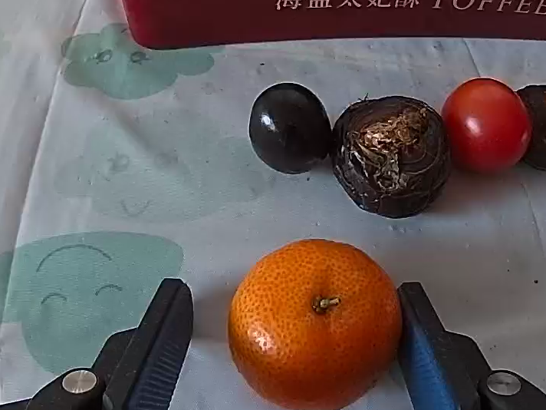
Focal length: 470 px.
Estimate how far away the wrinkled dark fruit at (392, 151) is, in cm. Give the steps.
Physical span ≈ 3.5 cm
Opposite edges: (392, 97), (392, 217)
Apparent span = 217 − 97 = 120 px
Distance from the camera = focal length × physical span / apparent span = 470 × 3.5 / 120 = 13.7 cm
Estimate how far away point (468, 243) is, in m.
0.138
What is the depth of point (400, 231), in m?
0.140
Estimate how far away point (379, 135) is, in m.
0.130
